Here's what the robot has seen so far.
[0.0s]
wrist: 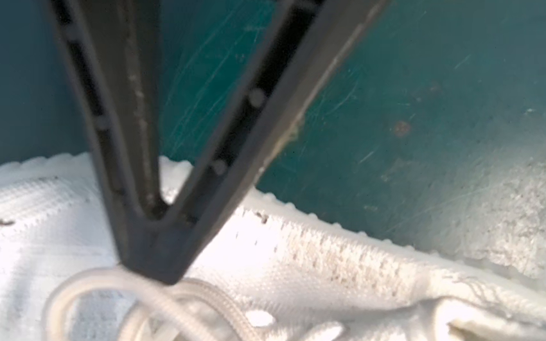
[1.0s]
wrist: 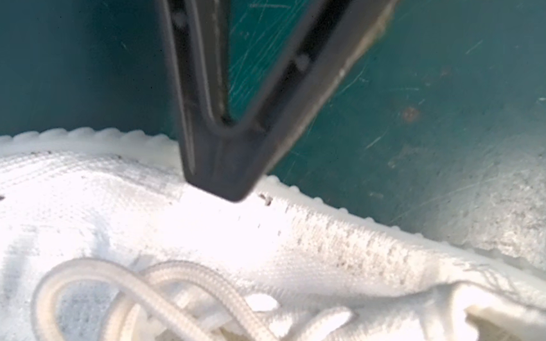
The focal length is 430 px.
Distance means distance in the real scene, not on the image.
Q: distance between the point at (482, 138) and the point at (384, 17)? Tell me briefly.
Estimated: 4.4 inches.
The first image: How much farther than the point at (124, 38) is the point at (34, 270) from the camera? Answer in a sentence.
The point at (34, 270) is farther by 1.3 inches.
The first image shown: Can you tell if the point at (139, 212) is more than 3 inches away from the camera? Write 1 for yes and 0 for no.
1
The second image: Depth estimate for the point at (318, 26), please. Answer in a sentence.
It's about 3.2 inches away.
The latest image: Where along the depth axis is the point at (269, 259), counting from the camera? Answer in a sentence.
It's 4.7 inches away.
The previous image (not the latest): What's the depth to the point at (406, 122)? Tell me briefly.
About 6.9 inches from the camera.
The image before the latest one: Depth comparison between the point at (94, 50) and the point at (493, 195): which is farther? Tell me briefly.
the point at (493, 195)
